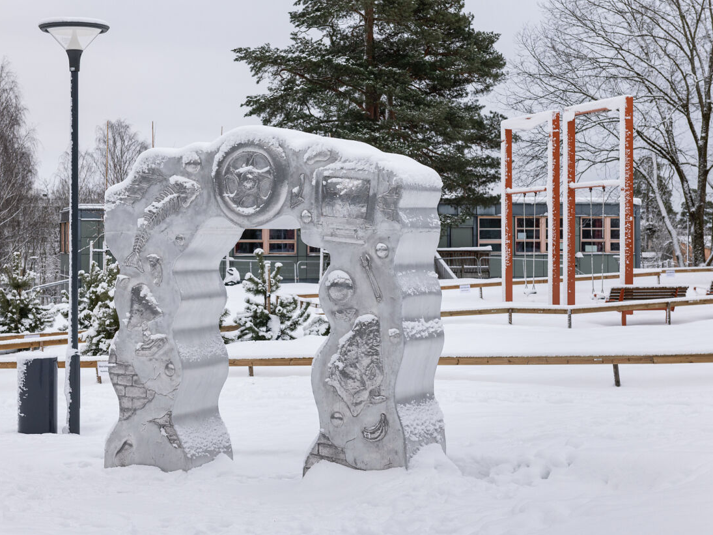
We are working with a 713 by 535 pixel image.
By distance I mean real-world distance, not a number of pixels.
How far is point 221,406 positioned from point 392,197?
4.86m

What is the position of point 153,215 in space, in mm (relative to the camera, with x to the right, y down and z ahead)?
(-1715, -440, 6952)

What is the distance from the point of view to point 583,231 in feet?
103

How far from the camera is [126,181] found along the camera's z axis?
7.17 m

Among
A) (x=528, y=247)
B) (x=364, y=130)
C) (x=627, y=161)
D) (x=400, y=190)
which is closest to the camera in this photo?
(x=400, y=190)

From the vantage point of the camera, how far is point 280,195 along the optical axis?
255 inches

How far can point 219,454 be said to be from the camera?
23.1ft

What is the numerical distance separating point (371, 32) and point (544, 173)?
274 inches

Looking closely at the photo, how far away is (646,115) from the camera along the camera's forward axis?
26.4 meters

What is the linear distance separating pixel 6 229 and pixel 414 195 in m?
28.7

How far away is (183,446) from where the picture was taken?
22.3ft

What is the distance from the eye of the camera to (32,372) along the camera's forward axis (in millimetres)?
8211

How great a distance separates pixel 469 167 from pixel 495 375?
42.1 ft

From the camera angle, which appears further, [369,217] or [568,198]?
[568,198]

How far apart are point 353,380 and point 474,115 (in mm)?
18858

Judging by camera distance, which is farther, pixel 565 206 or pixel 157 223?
pixel 565 206

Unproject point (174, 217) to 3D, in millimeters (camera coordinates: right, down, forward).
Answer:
(-1523, -415, 6914)

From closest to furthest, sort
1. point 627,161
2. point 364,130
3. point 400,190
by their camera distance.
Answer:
point 400,190
point 627,161
point 364,130

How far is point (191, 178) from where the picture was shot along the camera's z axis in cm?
690

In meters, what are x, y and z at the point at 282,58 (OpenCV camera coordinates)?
(-1.98, -5.61, 22.30)

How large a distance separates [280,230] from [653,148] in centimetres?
1253

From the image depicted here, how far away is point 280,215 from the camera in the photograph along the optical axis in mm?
6524
